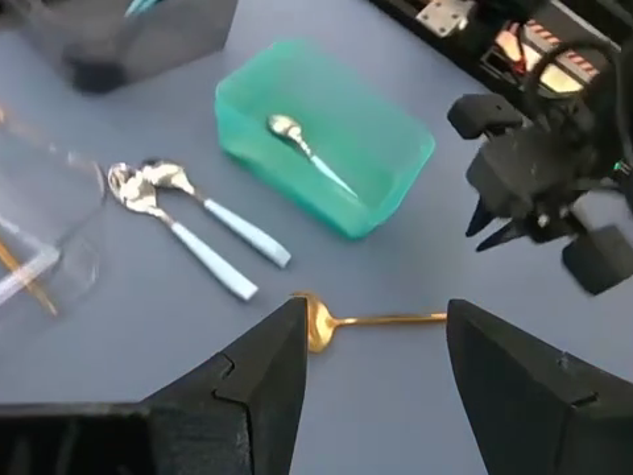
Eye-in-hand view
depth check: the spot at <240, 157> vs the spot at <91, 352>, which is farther The spot at <240, 157>.
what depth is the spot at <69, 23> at Around 35 cm.
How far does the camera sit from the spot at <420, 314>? Around 40 cm.
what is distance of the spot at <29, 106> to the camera Around 38 cm.
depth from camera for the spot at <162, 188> Around 38 cm.
